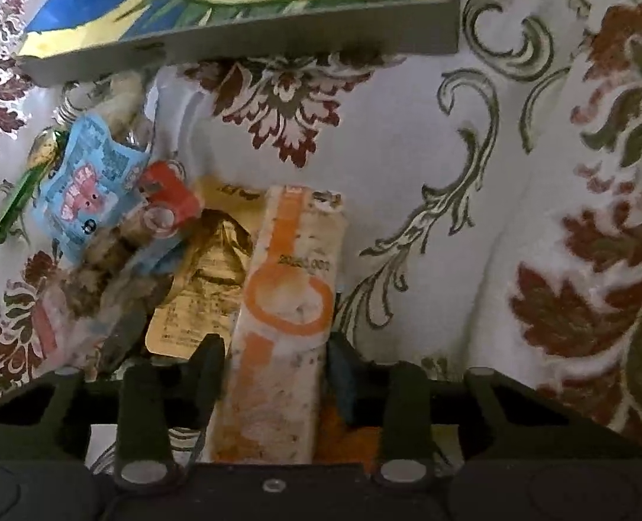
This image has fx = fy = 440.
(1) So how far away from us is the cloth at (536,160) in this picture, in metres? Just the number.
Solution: 0.135
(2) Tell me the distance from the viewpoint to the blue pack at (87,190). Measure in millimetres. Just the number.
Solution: 243
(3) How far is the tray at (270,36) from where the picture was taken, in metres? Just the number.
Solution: 0.213
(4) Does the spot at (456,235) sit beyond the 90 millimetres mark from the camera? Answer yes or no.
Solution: Yes.
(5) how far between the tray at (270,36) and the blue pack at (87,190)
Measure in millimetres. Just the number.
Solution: 144
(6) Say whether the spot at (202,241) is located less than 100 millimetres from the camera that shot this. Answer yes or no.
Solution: No.
